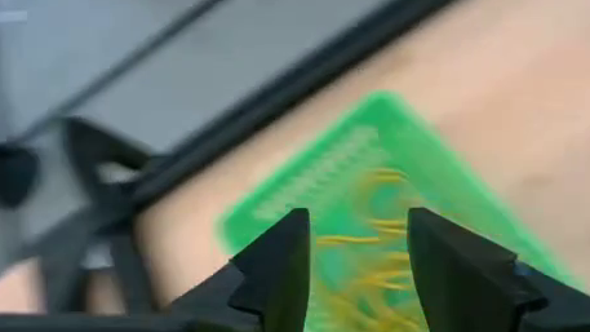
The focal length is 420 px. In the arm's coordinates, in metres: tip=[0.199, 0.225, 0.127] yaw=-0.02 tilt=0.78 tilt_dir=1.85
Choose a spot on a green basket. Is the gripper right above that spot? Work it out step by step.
Green basket: pixel (433, 176)
Going straight down, the gripper lands at: (406, 283)
Offset right in the image ~ 0.019 m
Offset up in the image ~ 0.050 m
Image right, in the arm's axes = (cos(yaw), sin(yaw)) = (cos(-0.02), sin(-0.02)) = (1.000, -0.020)
Image up, in the arm's axes = (-sin(yaw), cos(yaw)) = (0.020, 1.000)
Move = offset right * image right + offset up * image up = 0.019 * (1.000, -0.020) + 0.050 * (0.020, 1.000) = (0.020, 0.050) m
Goal = tip + move = (0.199, 0.225) + (0.020, 0.050) = (0.219, 0.275) m
Distance to move = sqrt(0.020**2 + 0.050**2) = 0.054 m
Lined up (within 0.02 m)? 0.054 >= 0.02, so no
